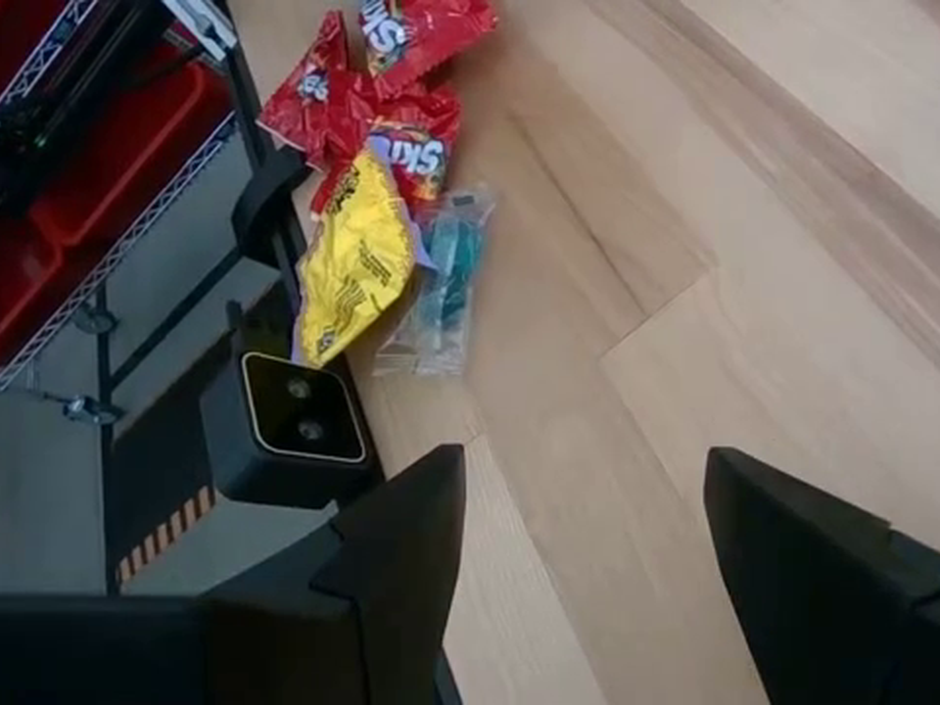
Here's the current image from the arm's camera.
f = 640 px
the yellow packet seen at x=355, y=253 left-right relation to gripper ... left
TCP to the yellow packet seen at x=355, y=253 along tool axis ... 14.2 centimeters
